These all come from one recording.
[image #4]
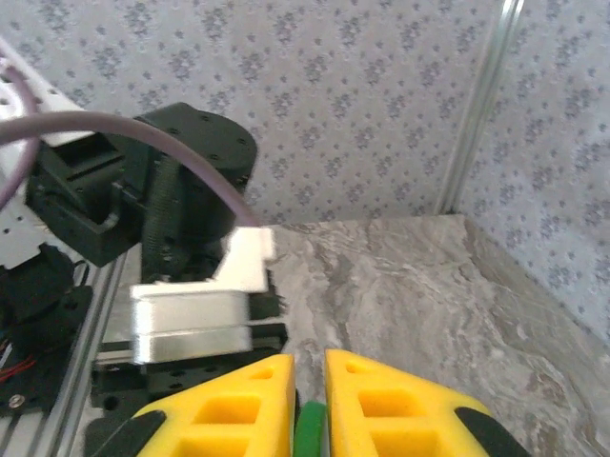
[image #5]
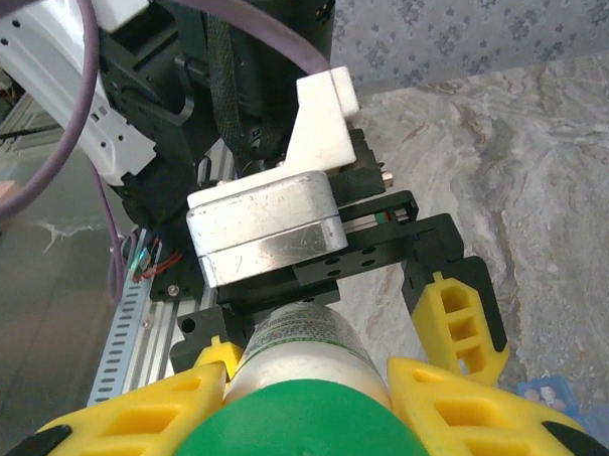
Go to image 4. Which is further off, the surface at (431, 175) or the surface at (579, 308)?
The surface at (431, 175).
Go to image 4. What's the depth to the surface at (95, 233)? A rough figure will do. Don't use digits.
Two hundred thirty-three millimetres.
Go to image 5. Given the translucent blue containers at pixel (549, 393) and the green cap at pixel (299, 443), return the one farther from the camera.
The translucent blue containers.
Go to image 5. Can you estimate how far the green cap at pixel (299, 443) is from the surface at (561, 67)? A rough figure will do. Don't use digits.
Seven hundred seventeen millimetres.
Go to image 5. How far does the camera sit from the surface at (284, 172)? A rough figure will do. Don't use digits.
One hundred twelve millimetres.
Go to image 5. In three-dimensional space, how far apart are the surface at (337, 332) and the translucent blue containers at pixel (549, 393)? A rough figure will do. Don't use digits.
Three hundred fifteen millimetres.
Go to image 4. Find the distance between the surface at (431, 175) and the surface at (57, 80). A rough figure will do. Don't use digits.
Seven hundred fifty millimetres.
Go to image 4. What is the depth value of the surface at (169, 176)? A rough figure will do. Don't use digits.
One hundred ninety-three millimetres.
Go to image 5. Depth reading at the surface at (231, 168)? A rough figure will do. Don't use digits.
Six hundred eighteen millimetres.
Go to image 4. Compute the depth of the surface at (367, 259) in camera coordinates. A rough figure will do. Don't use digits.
Six hundred eighty-eight millimetres.
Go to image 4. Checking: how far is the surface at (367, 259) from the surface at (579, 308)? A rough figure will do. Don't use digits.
Three hundred forty-nine millimetres.
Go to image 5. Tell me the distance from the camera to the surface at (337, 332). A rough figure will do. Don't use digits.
One hundred two millimetres.
